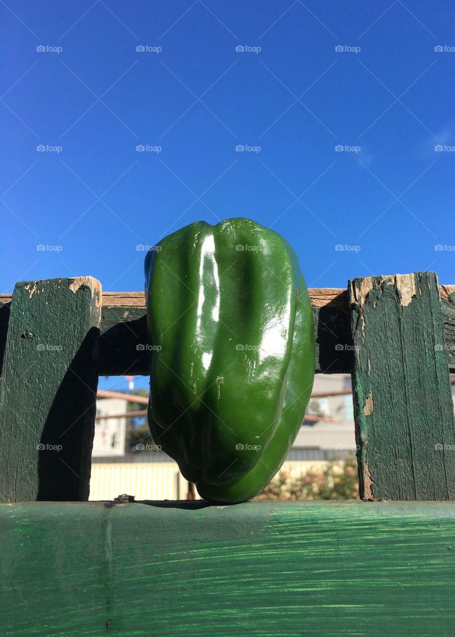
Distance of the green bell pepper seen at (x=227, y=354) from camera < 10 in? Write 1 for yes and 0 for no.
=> 0
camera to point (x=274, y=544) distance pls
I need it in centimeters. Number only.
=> 38
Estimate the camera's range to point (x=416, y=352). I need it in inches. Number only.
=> 16
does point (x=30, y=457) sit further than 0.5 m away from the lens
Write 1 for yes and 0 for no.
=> 0
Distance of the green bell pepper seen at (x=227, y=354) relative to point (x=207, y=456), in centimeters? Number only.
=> 5
